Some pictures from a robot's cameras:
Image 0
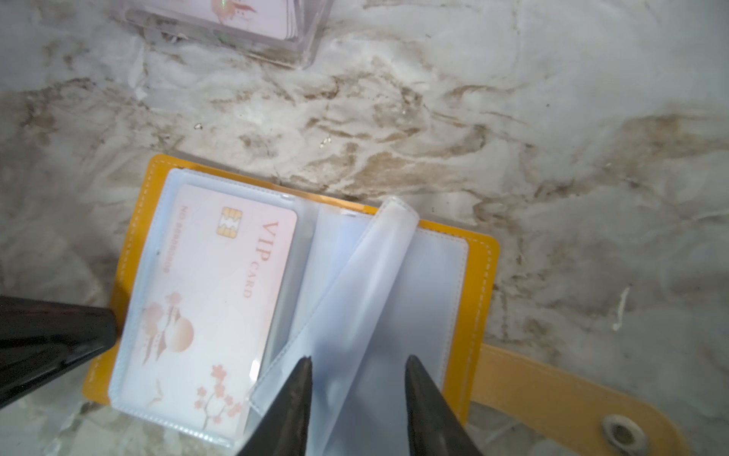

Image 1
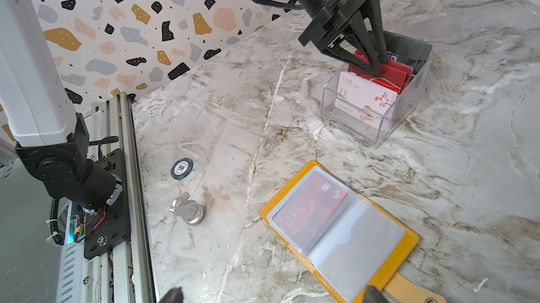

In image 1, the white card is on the right.
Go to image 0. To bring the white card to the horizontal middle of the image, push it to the right.
